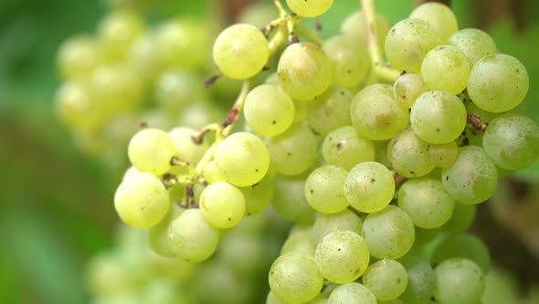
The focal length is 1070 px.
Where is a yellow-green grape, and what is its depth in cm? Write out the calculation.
Pixel: (498, 82)
Endpoints: (468, 93), (527, 72)
Size in pixels = sqrt((527 - 468)^2 + (93 - 72)^2) = 63 px
True size ≈ 1.5 cm
Distance from the camera = focal length * true size / size in pixels = 1070 * 1.5 / 63 = 25.5 cm
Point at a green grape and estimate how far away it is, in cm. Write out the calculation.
Pixel: (462, 250)
Endpoints: (436, 247), (490, 255)
Size in pixels = sqrt((490 - 436)^2 + (255 - 247)^2) = 55 px
True size ≈ 1.5 cm
Distance from the camera = focal length * true size / size in pixels = 1070 * 1.5 / 55 = 29.2 cm
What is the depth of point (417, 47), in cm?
27.3
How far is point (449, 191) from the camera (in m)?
0.271
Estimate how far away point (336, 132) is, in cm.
28.3
